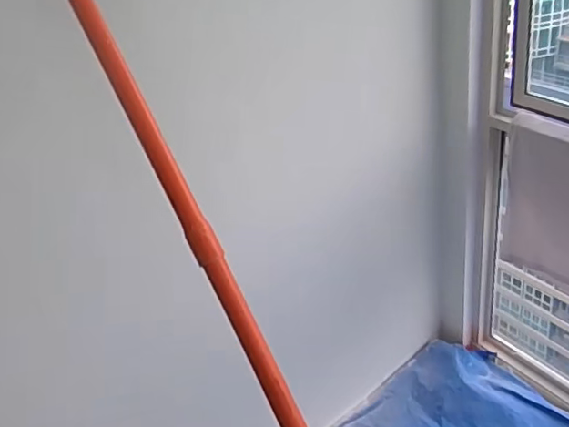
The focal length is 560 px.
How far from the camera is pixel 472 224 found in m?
1.710

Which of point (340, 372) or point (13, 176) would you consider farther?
point (340, 372)

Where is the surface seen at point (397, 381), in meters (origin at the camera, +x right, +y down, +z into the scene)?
(0.381, 0.546, 1.881)

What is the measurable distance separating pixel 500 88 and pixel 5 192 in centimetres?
134.1

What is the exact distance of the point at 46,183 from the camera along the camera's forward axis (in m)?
1.647

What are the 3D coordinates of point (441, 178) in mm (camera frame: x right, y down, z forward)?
(471, -103, 1618)

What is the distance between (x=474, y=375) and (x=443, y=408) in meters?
0.157

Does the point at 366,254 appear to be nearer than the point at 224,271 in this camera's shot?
No

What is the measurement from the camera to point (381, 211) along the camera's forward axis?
66.51 inches

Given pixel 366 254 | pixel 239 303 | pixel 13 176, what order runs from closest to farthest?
pixel 239 303, pixel 13 176, pixel 366 254

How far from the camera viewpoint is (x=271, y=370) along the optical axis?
506 millimetres

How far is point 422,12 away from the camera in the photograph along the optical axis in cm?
141.6

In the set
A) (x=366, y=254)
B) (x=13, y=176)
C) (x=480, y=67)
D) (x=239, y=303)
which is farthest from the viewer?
(x=366, y=254)

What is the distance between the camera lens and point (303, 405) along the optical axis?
1.806m

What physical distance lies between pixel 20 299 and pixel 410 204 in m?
1.104

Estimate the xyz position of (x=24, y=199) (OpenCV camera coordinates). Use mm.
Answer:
(-676, -45, 1616)

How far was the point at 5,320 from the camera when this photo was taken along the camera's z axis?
1.643 m

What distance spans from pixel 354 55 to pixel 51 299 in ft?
3.547

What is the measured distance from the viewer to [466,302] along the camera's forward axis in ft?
6.162

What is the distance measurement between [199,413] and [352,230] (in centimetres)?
69.3

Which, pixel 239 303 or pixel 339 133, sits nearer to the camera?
pixel 239 303

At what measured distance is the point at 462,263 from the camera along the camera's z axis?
179.0 cm

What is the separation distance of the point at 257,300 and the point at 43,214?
2.067ft
